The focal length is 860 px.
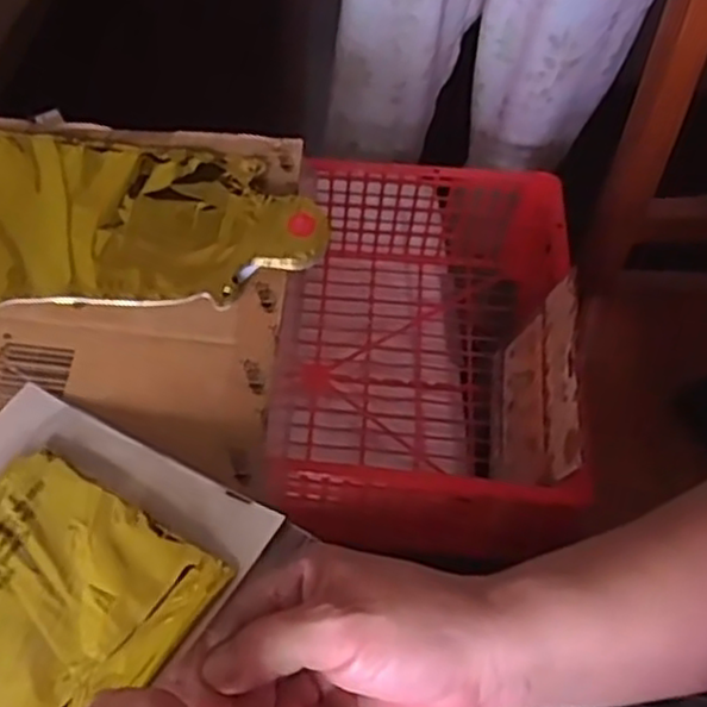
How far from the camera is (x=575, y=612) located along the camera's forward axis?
0.337m

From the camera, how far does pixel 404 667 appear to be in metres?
0.311

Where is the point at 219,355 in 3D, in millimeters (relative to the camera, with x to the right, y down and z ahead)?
(-73, 1, 450)

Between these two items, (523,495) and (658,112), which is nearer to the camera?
(523,495)

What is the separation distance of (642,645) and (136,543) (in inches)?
8.09

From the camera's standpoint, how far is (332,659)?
0.311 meters

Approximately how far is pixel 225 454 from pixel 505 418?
0.522 meters

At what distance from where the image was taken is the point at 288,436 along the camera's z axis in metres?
0.879

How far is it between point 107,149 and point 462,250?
1.890 ft

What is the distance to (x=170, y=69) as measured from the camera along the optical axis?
222.9 centimetres

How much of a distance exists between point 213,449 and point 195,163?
0.190 metres

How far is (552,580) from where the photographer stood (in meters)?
0.345

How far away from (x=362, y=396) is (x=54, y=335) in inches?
19.99

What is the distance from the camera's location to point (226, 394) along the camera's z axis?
43.6cm

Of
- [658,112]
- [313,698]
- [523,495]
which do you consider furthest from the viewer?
[658,112]

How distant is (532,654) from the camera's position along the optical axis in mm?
330

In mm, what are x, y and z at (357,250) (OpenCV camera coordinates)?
(0, -121, 1012)

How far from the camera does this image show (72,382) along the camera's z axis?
0.430 m

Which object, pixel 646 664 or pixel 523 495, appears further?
pixel 523 495

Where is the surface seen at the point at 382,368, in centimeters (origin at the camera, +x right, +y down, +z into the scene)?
(2.7, 1.6, 94.1)

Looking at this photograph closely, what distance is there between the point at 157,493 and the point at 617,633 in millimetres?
195

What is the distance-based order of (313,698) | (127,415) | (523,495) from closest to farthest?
(313,698), (127,415), (523,495)

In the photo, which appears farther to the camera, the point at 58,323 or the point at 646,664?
the point at 58,323
